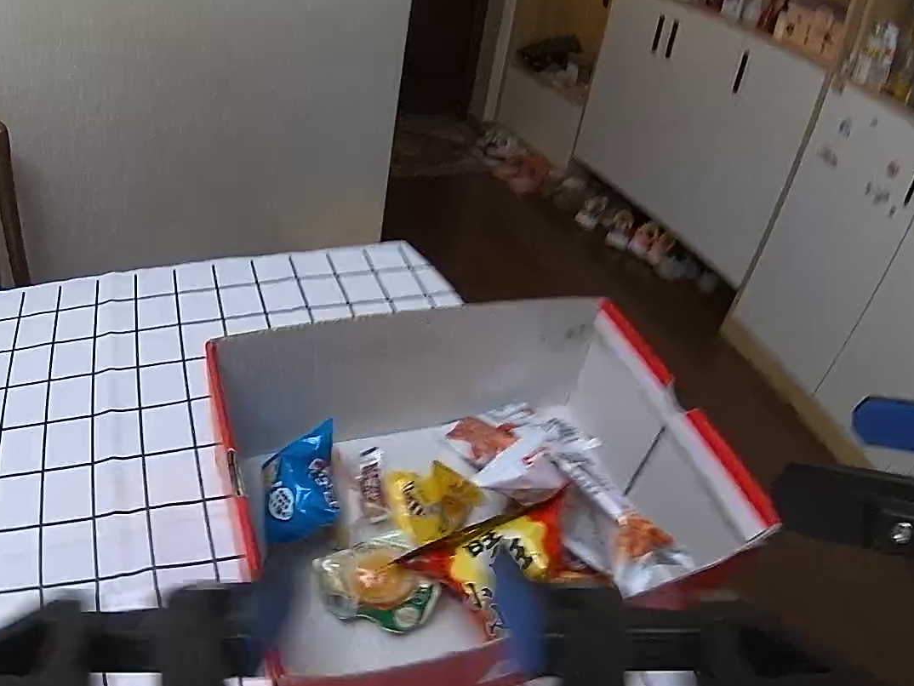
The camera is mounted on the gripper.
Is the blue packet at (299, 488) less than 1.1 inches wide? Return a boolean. False
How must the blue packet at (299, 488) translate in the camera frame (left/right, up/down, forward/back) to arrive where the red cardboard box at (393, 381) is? Right: 2.2 inches, up: 2.5 inches, forward: 2.8 inches.
